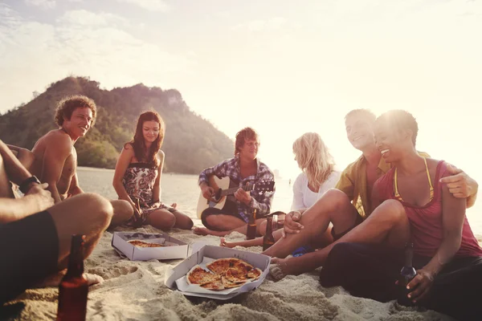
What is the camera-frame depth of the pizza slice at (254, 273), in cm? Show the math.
Edge pixels: (247, 273), (261, 273)
Actual span parallel to the image plane ≈ 11.2 cm
Span in pixels = 261 − 247 = 14 px
Focal length ≈ 330 px
Distance from the camera = focal length × actual span ÷ span in pixels = 330 × 11.2 ÷ 14 = 264.0 cm
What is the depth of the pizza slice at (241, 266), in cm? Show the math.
Edge pixels: (230, 261), (252, 269)
Actual span parallel to the image plane ≈ 19.5 cm
Span in pixels = √((252 − 230)² + (269 − 261)²) = 23 px
Distance from the camera = focal length × actual span ÷ span in pixels = 330 × 19.5 ÷ 23 = 279.8 cm
